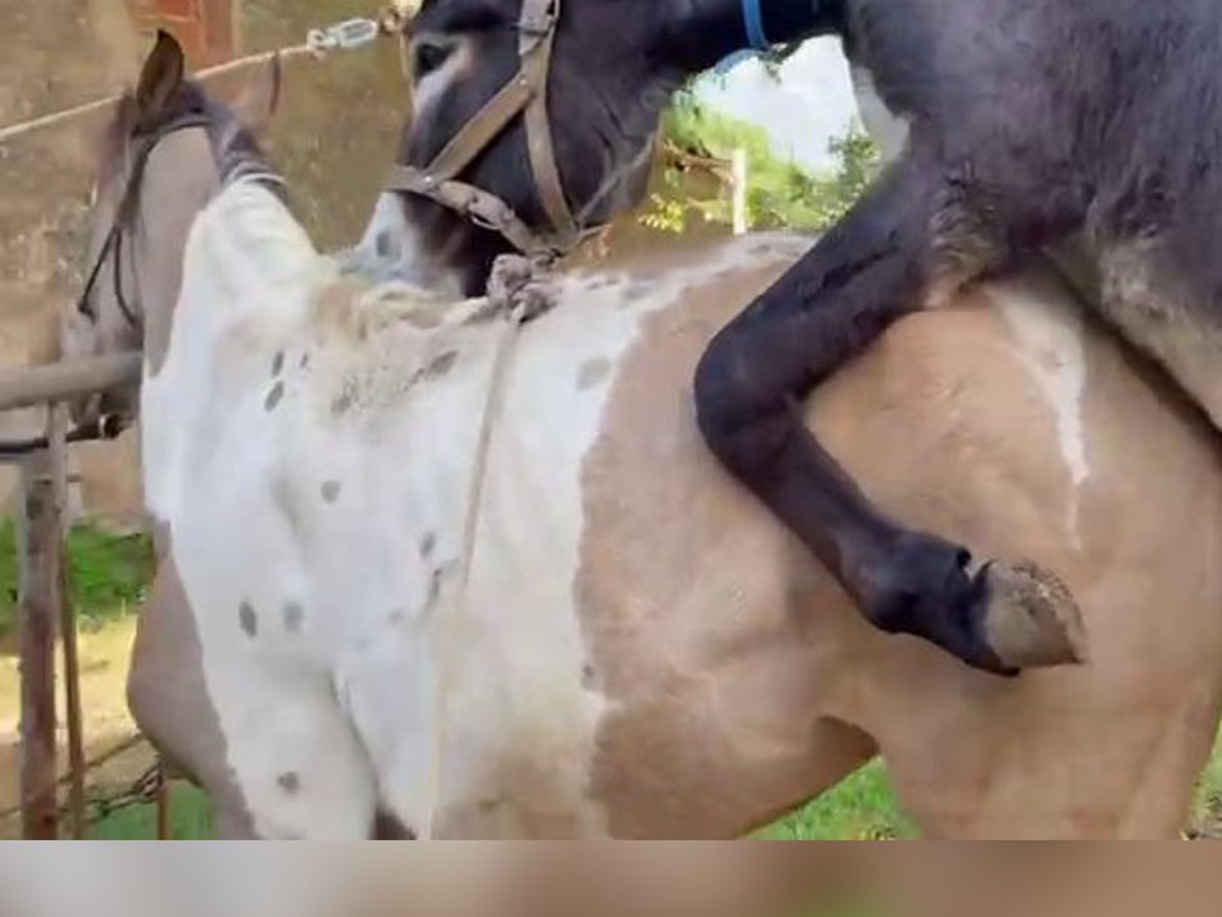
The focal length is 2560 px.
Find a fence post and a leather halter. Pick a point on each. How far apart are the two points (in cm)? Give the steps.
Fence post: pixel (39, 633), depth ≈ 347.5 cm
Leather halter: pixel (513, 106), depth ≈ 317.3 cm
Difference in the image plane ≈ 97.2 cm
Depth difference = 347.5 - 317.3 = 30.2 cm
Distance = sqrt(difference in the image plane^2 + depth difference^2) = sqrt(97.2^2 + 30.2^2) = 101.8 cm
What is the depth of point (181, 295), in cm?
339.8
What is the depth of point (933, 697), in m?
2.827
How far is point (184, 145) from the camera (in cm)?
352.1
